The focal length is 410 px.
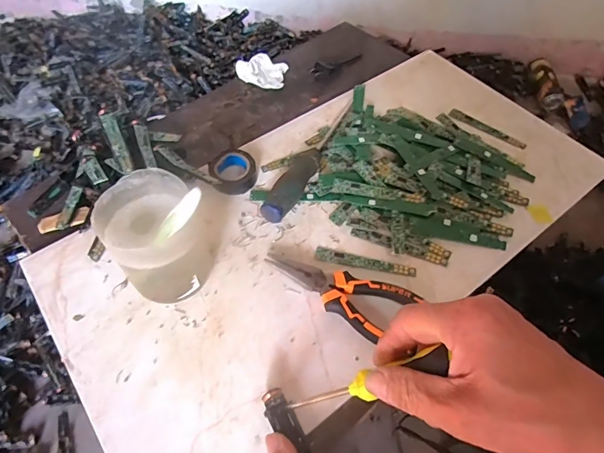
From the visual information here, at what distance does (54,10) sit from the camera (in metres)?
1.273

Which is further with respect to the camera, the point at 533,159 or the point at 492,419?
the point at 533,159

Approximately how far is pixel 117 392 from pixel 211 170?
0.764 feet

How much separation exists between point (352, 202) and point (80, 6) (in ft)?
4.163

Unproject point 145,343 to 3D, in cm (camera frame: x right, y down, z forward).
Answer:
(-13.5, 10.1, 35.8)

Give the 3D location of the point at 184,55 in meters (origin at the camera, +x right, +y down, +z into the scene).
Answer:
(-0.332, -0.484, 1.175)

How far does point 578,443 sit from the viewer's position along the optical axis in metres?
0.190

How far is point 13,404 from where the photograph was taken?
0.697 metres

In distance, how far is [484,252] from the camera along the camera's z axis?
419mm

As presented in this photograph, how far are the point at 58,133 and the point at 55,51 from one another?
28.1 centimetres

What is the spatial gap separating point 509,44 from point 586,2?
181mm

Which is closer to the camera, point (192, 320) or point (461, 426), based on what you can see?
point (461, 426)

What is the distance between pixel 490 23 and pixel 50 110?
1184mm

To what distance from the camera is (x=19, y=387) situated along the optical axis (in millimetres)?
715

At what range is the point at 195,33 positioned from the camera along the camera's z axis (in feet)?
3.974

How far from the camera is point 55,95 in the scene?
1.124 metres

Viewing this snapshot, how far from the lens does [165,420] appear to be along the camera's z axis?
32.2 centimetres

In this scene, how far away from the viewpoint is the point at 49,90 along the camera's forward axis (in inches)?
44.45

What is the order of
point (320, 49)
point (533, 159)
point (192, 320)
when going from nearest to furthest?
point (192, 320) → point (533, 159) → point (320, 49)

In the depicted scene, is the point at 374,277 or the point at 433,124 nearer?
the point at 374,277

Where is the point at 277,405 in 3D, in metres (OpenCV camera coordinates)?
(-0.019, 0.138, 0.320)

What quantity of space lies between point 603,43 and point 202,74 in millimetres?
1035

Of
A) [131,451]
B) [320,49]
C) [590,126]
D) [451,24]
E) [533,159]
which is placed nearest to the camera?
[131,451]
